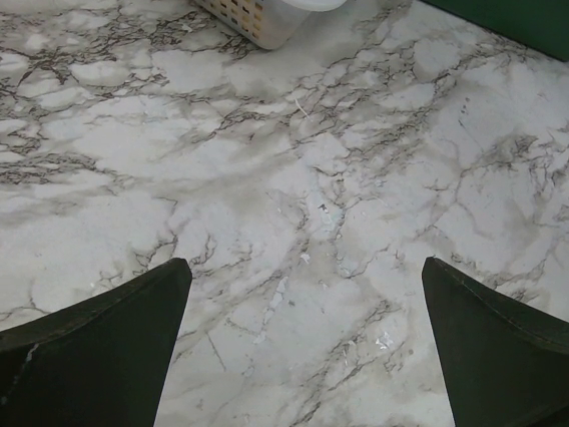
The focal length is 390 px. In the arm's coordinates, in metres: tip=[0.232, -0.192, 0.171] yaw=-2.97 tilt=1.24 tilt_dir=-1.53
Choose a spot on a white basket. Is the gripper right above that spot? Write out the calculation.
White basket: at (263, 7)
Going straight down, the gripper lands at: (241, 311)
Error right in the picture ≈ -0.009 m, ignoring height (the point only appears right of the landing spot because of the viewpoint)
Error up in the picture ≈ 0.212 m
Picture right, in the arm's axes = (cos(yaw), sin(yaw)) = (cos(-2.97), sin(-2.97)) = (-0.985, -0.171)
Picture up, in the arm's axes = (-sin(yaw), cos(yaw)) = (0.171, -0.985)
Move = error right × picture right + error up × picture up = -0.009 × (-0.985, -0.171) + 0.212 × (0.171, -0.985) = (0.045, -0.207) m
Goal = tip + move = (0.232, -0.192) + (0.045, -0.207) = (0.277, -0.399) m
Length of the move = √(0.045² + (-0.207)²) = 0.212 m
Lined up (within 0.02 m)? 0.212 ≥ 0.02, so no
